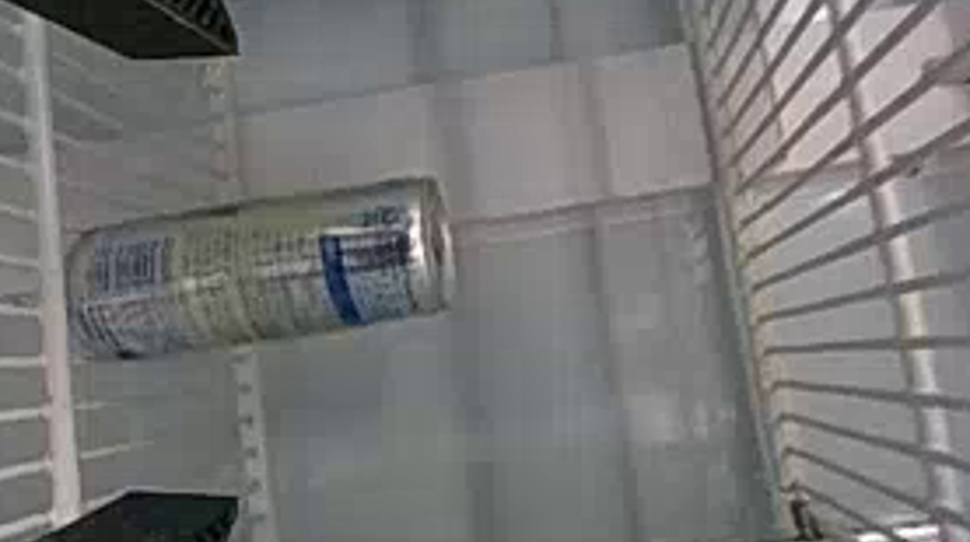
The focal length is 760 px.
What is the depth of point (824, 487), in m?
0.37
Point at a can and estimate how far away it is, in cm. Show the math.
Pixel: (302, 267)
Edge pixels: (71, 300), (449, 243)
Span in pixels = sqrt((449 - 71)^2 + (300 - 243)^2) = 382 px
Real span: about 13.5 cm
Depth = focal length * real span / span in pixels = 760 * 13.5 / 382 = 26.9 cm
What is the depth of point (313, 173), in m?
0.44
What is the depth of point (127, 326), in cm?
26.9
